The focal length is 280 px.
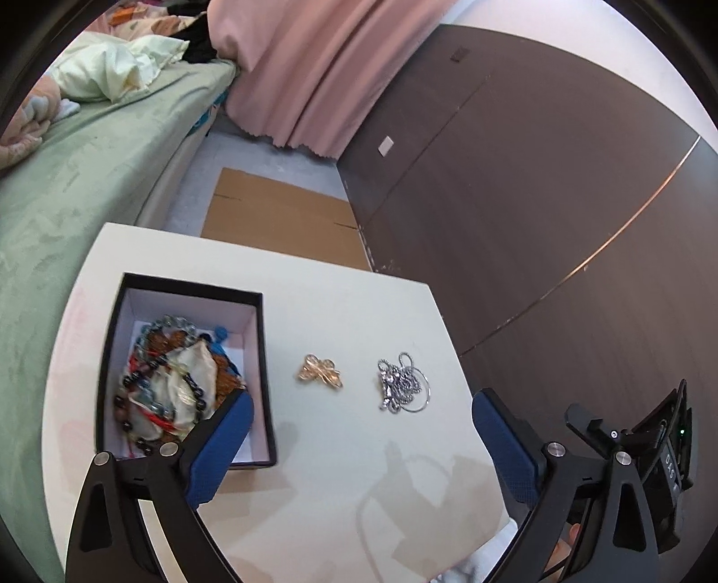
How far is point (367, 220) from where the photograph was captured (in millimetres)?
1205

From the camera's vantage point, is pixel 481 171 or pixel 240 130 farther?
pixel 240 130

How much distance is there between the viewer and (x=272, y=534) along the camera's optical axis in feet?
0.451

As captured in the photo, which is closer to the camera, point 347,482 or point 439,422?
point 347,482

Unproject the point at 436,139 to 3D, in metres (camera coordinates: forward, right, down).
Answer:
(0.872, 0.287, -0.656)

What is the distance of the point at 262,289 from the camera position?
25.5 cm

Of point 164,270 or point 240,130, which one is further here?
point 240,130

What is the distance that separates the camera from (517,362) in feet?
1.927

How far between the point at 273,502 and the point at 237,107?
161.1cm

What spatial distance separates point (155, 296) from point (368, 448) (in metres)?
0.207

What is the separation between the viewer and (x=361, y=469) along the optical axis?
20.4 cm

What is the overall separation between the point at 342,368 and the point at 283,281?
106 millimetres

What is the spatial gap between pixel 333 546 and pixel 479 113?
1.108 m

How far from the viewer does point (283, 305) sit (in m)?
0.259

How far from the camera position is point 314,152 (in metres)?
1.409

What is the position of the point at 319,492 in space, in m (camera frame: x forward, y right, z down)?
(0.175, -0.032, 0.136)

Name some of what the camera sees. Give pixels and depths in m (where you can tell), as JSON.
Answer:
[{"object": "open black box", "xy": [244, 325], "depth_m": 0.202}, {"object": "white bench", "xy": [350, 470], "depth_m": 0.199}, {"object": "gold brooch", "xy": [320, 372], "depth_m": 0.236}, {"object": "black jewelry box", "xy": [179, 367], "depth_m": 0.146}, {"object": "green bed", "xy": [80, 179]}]

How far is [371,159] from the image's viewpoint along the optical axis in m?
1.239
